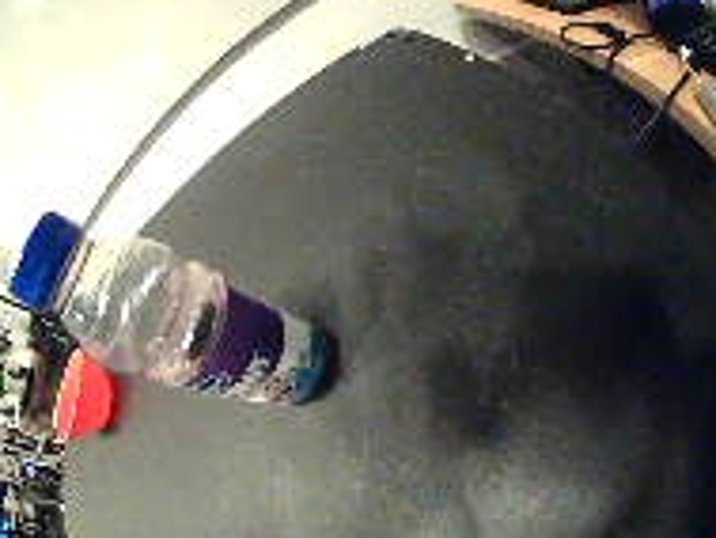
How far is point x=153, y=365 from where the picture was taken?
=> 4.0 inches or so.
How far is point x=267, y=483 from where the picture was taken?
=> 7.5 inches or so.
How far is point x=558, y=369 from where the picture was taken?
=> 5.8 inches or so.
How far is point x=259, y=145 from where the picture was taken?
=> 19.8 inches or so.
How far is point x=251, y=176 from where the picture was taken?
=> 17.8 inches or so.
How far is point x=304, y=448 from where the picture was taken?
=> 7.6 inches or so.
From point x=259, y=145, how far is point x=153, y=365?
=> Somewhere around 19.6 inches.
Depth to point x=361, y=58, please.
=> About 18.6 inches from the camera.
